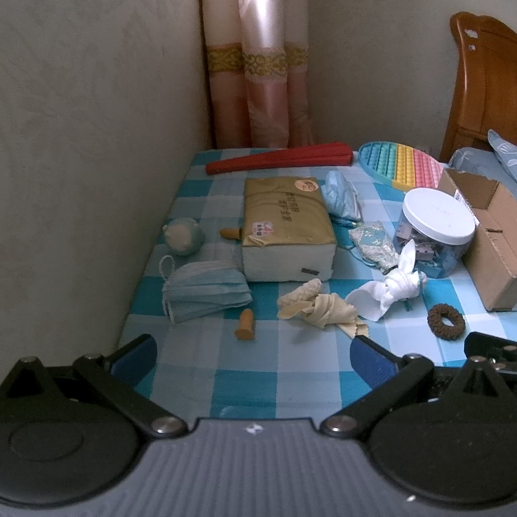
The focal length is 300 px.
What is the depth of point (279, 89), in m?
0.534
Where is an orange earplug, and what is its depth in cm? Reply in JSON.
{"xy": [245, 324], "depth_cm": 27.4}
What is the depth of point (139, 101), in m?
0.298
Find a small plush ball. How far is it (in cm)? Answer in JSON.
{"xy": [182, 236], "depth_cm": 33.1}
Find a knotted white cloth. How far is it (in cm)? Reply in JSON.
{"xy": [388, 292], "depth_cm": 27.5}
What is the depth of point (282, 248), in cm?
28.6
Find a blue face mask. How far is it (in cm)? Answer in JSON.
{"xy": [201, 290], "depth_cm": 28.3}
